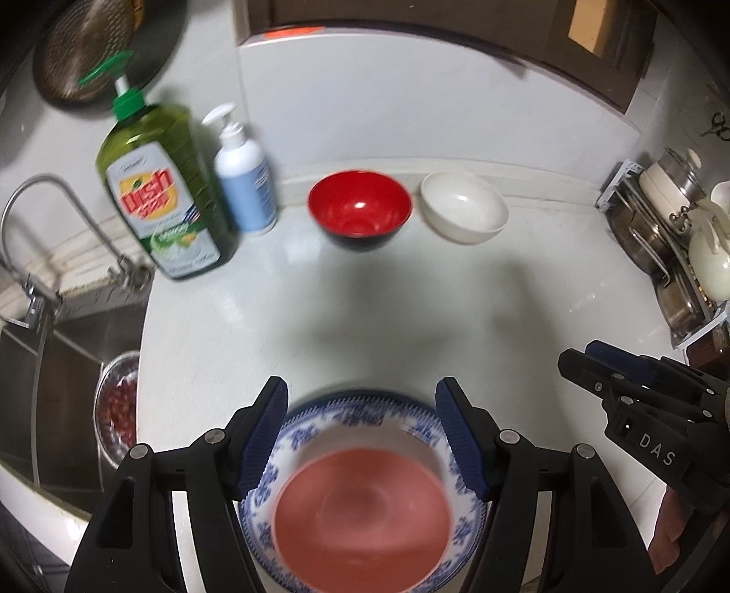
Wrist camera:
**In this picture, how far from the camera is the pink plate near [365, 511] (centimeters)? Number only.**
18.9

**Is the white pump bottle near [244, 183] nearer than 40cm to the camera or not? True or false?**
True

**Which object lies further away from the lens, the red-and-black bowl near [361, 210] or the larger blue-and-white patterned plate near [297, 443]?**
red-and-black bowl

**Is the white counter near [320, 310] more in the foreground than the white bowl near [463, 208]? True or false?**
True

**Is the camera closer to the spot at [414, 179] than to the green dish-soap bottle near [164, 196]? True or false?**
False

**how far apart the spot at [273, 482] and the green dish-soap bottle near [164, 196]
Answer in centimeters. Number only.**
28.1

